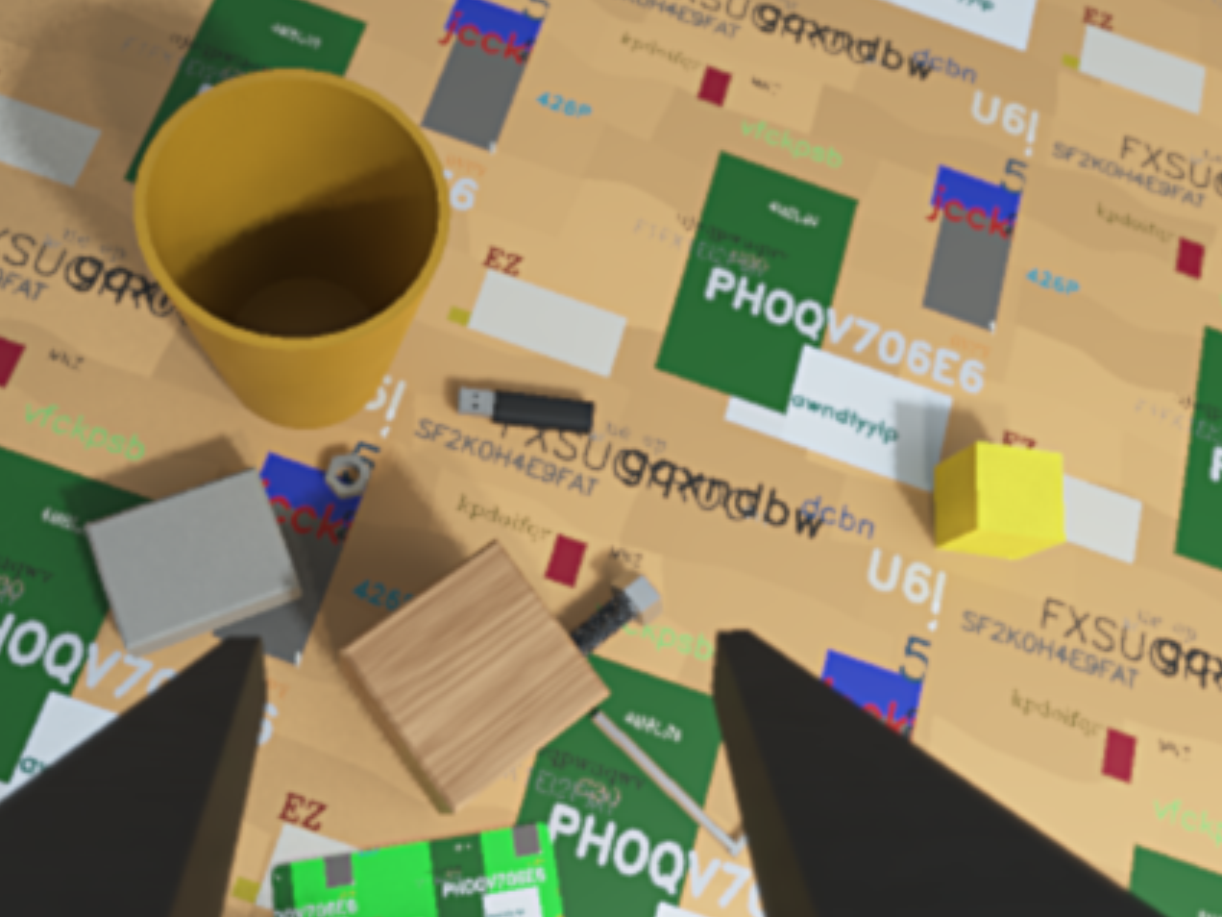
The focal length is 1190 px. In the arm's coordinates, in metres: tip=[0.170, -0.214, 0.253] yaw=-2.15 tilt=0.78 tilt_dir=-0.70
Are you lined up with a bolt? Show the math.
Bolt: at (618, 612)
Spot straight below the gripper: (387, 766)
Offset right in the picture ≈ 0.073 m
Offset up in the picture ≈ 0.046 m
Picture right, in the arm's axes = (cos(yaw), sin(yaw)) = (cos(-2.15), sin(-2.15)) = (-0.547, -0.837)
Picture up, in the arm's axes = (-sin(yaw), cos(yaw)) = (0.837, -0.547)
Move = offset right · picture right + offset up · picture up = 0.073 · (-0.547, -0.837) + 0.046 · (0.837, -0.547) = (-0.001, -0.086) m
New position = tip + move = (0.170, -0.214) + (-0.001, -0.086) = (0.169, -0.300) m
Length of the move = √((-0.001)² + (-0.086)²) = 0.086 m
Lined up (within 0.02 m)? 0.086 ≥ 0.02, so no
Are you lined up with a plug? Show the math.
Plug: at (528, 410)
Spot straight below the gripper: (387, 766)
Offset right in the picture ≈ 0.044 m
Offset up in the picture ≈ 0.115 m
Picture right, in the arm's axes = (cos(yaw), sin(yaw)) = (cos(-2.15), sin(-2.15)) = (-0.547, -0.837)
Picture up, in the arm's axes = (-sin(yaw), cos(yaw)) = (0.837, -0.547)
Move = offset right · picture right + offset up · picture up = 0.044 · (-0.547, -0.837) + 0.115 · (0.837, -0.547) = (0.072, -0.100) m
New position = tip + move = (0.170, -0.214) + (0.072, -0.100) = (0.242, -0.314) m
Length of the move = √(0.072² + (-0.100)²) = 0.123 m
Lined up (within 0.02 m)? 0.123 ≥ 0.02, so no
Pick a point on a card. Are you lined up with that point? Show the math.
Card: at (425, 912)
Spot straight below the gripper: (387, 766)
Offset right in the picture ≈ 0.011 m
Offset up in the picture ≈ -0.043 m
Picture right, in the arm's axes = (cos(yaw), sin(yaw)) = (cos(-2.15), sin(-2.15)) = (-0.547, -0.837)
Picture up, in the arm's axes = (-sin(yaw), cos(yaw)) = (0.837, -0.547)
Move = offset right · picture right + offset up · picture up = 0.011 · (-0.547, -0.837) + (-0.043) · (0.837, -0.547) = (-0.042, 0.014) m
New position = tip + move = (0.170, -0.214) + (-0.042, 0.014) = (0.128, -0.200) m
Length of the move = √((-0.042)² + 0.014²) = 0.044 m
Lined up (within 0.02 m)? 0.044 ≥ 0.02, so no
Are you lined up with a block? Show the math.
Block: at (471, 679)
Spot straight below the gripper: (387, 766)
Offset right in the picture ≈ 0.020 m
Offset up in the picture ≈ 0.020 m
Picture right, in the arm's axes = (cos(yaw), sin(yaw)) = (cos(-2.15), sin(-2.15)) = (-0.547, -0.837)
Picture up, in the arm's axes = (-sin(yaw), cos(yaw)) = (0.837, -0.547)
Move = offset right · picture right + offset up · picture up = 0.020 · (-0.547, -0.837) + 0.020 · (0.837, -0.547) = (0.006, -0.028) m
New position = tip + move = (0.170, -0.214) + (0.006, -0.028) = (0.176, -0.242) m
Length of the move = √(0.006² + (-0.028)²) = 0.029 m
Lined up (within 0.02 m)? 0.029 ≥ 0.02, so no
